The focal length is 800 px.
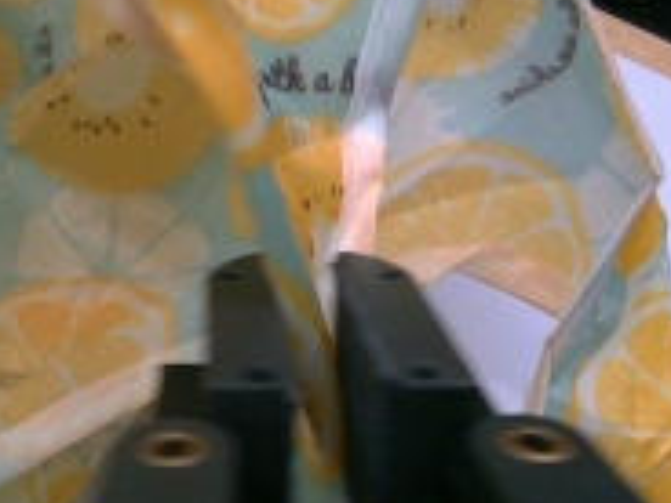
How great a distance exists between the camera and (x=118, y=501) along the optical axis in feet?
0.20

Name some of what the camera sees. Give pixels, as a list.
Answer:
- bag (63, 100)

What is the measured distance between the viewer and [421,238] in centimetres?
18.6

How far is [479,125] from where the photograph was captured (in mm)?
187

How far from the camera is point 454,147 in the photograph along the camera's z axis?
0.19 meters

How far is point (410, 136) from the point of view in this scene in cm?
18.7

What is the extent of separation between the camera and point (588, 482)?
0.07 meters

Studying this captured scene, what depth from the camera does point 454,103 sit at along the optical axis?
186mm

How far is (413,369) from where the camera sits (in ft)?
0.26
